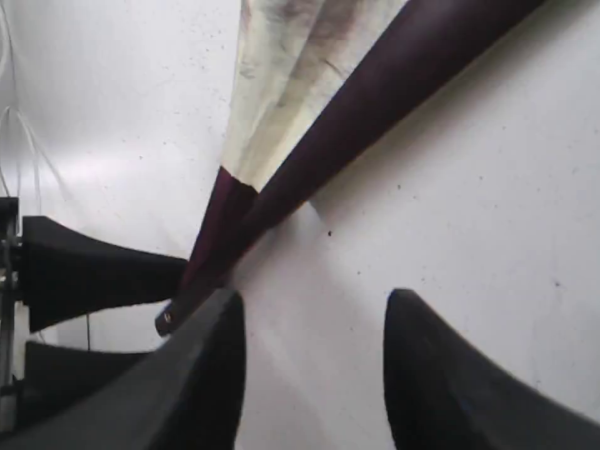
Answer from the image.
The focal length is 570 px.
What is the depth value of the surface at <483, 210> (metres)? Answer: approximately 0.14 metres
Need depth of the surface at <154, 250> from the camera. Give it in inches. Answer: approximately 15 inches
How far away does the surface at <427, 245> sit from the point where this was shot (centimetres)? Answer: approximately 16 centimetres
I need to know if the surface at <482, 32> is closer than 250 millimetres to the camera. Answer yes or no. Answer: yes
